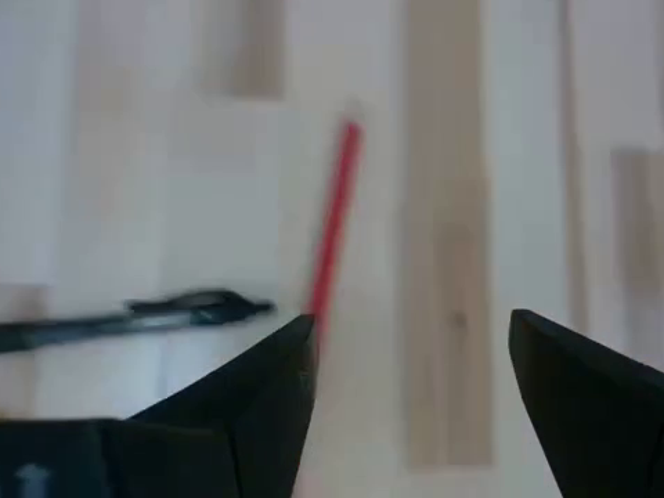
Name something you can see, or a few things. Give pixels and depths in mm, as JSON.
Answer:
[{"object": "black pen", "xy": [104, 321], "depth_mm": 179}, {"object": "red stick", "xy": [332, 222], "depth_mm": 187}]

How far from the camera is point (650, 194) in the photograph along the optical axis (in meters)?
0.191

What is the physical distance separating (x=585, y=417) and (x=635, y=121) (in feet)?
0.600

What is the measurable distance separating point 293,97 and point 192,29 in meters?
0.053

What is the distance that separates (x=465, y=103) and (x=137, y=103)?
141 millimetres

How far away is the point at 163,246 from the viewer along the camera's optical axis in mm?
186

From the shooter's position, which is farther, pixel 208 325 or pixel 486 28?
pixel 486 28

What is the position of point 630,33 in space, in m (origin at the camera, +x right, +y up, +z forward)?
(0.144, 0.104, 0.203)

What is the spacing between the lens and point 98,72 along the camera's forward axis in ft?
0.644

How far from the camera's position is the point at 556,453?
81 mm

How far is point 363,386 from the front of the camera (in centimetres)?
17.8

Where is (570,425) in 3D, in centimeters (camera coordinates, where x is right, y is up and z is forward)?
(4.2, -3.1, 7.5)

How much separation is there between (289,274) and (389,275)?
0.041m

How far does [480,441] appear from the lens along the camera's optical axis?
6.90 inches

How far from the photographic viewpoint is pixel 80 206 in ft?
0.616

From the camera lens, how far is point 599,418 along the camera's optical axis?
0.219 feet
